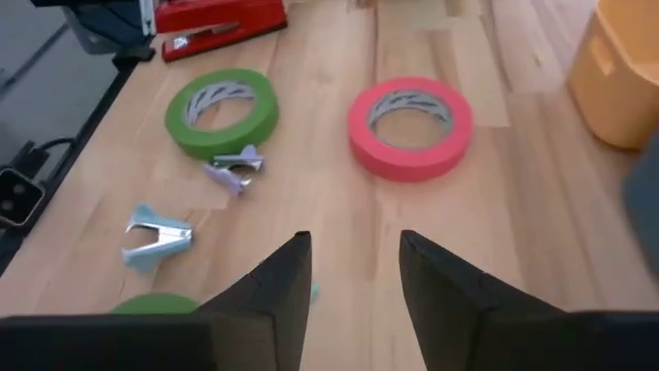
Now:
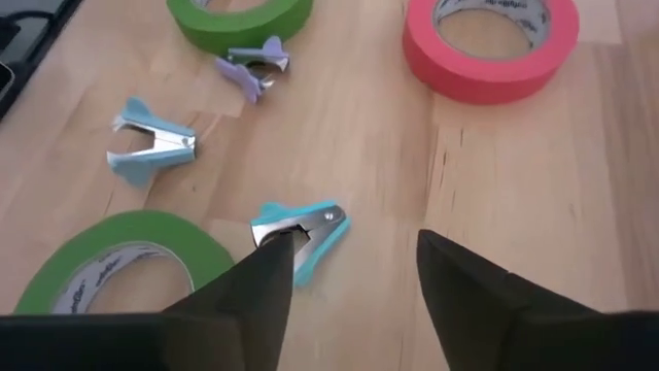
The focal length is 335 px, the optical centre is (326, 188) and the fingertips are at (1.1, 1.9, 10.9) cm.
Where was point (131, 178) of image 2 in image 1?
[140, 268]
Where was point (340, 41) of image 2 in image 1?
[301, 143]
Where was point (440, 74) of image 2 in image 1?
[377, 164]
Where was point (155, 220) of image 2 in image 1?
[161, 300]
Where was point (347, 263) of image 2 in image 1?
[316, 322]
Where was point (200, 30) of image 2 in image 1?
[192, 145]
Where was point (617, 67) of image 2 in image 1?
[509, 145]
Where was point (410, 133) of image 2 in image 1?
[359, 211]
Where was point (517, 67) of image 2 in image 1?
[433, 153]
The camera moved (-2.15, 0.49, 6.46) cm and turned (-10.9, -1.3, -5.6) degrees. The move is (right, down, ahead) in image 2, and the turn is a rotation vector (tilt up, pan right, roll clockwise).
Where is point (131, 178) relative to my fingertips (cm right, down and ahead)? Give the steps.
In image 1: (140, 268)
Lens distortion: small
Without the rotation = (140, 268) rotated by (10.9, 1.3, 5.6) degrees = (150, 185)
Parallax in x = 150 − 131 = 19 px
Pixels from centre = 150 − 326 = -176 px
Depth = (focal length × move right − pixels from centre × move ahead) / parallax = (335 × (-2.15) − (-176) × 6.46) / 19 = (-720.25 − (-1136.96)) / 19 = 416.71 / 19 = 21.9 cm
Right of the camera = (x − centre x) × depth / focal length = (131 − 326) × 21.9 / 335 = -12.7 cm
Down from the camera = (y − centre y) × depth / focal length = (178 − 188) × 21.9 / 335 = -0.7 cm
From the fingertips = (right, down, depth) − fingertips = (-12.7, -0.7, 21.9) − (1.1, 1.9, 10.9) = (-13.8, -2.6, 11.0) cm
Would the fingertips close on that exact spot? no
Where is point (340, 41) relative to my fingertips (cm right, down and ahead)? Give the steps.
In image 1: (301, 143)
Lens distortion: small
Without the rotation = (301, 143) rotated by (10.9, 1.3, 5.6) degrees = (316, 74)
Parallax in y = 74 − 41 = 33 px
Pixels from centre = 74 − 188 = -114 px
Depth = (focal length × move down − pixels from centre × move ahead) / parallax = (335 × 0.49 − (-114) × 6.46) / 33 = (164.15 − (-736.44)) / 33 = 900.59 / 33 = 27.3 cm
Right of the camera = (x − centre x) × depth / focal length = (340 − 326) × 27.3 / 335 = 1.1 cm
Down from the camera = (y − centre y) × depth / focal length = (41 − 188) × 27.3 / 335 = -12.0 cm
From the fingertips = (right, down, depth) − fingertips = (1.1, -12.0, 27.3) − (1.1, 1.9, 10.9) = (0.0, -13.9, 16.4) cm
Would the fingertips close on that exact spot? no
